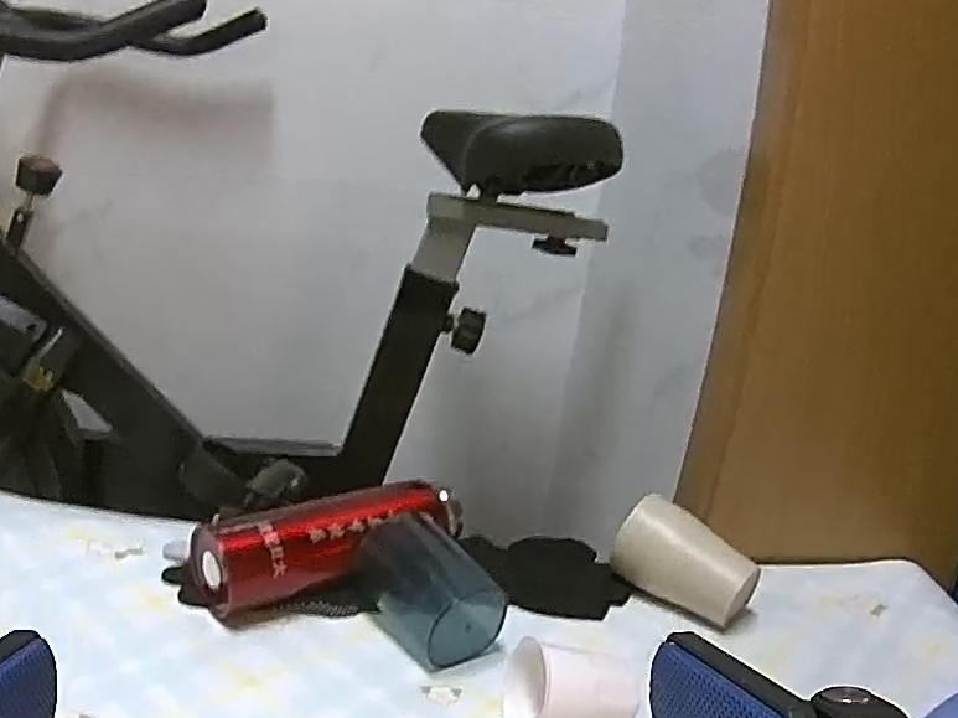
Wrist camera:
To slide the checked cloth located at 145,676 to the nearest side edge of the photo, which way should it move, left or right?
left

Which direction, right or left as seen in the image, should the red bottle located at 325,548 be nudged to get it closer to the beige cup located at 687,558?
right

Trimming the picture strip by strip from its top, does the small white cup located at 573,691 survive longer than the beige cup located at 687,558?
yes

